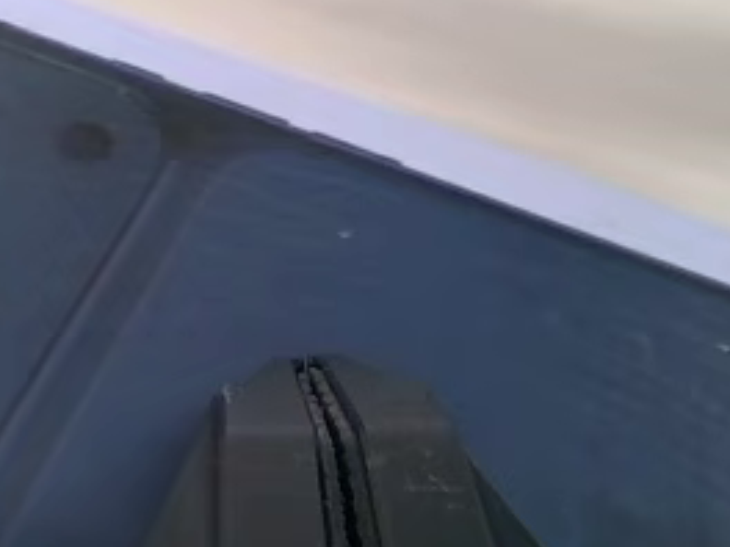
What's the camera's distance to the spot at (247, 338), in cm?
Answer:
11.1cm, roughly.
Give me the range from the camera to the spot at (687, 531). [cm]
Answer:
I'd say 11.0cm.
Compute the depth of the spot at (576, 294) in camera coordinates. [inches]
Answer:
That's 4.9in.
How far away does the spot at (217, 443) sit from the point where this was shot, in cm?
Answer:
It's about 7.8cm away.
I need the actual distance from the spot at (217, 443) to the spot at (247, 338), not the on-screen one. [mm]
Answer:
I get 34mm.
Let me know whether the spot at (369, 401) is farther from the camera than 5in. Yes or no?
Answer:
no
